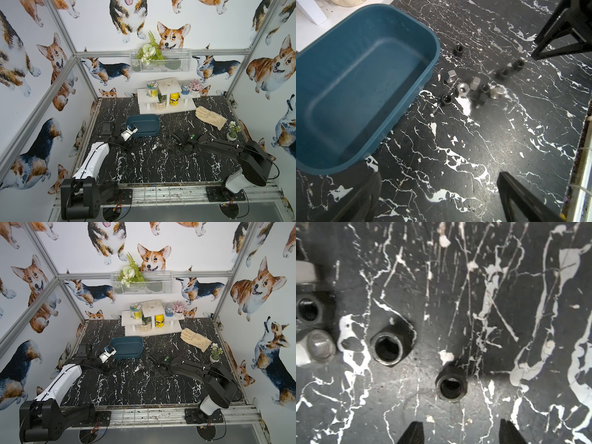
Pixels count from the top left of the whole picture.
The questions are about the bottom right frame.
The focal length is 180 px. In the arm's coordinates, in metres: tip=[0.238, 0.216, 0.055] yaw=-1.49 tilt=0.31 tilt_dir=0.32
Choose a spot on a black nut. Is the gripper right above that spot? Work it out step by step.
Black nut: pixel (452, 384)
Spot straight below the gripper: (466, 397)
Gap right in the image ≈ -0.011 m
Gap up in the image ≈ 0.005 m
Image right, in the arm's axes = (cos(yaw), sin(yaw)) = (cos(-1.49), sin(-1.49)) = (0.081, -0.997)
Image up, in the arm's axes = (-sin(yaw), cos(yaw)) = (0.997, 0.081)
Move = gap right * image right + gap up * image up = -0.011 * (0.081, -0.997) + 0.005 * (0.997, 0.081) = (0.004, 0.011) m
Goal = tip + move = (0.238, 0.216) + (0.004, 0.011) = (0.242, 0.227) m
Distance to move = sqrt(0.004^2 + 0.011^2) = 0.012 m
Lined up (within 0.02 m)? 0.012 < 0.02, so yes
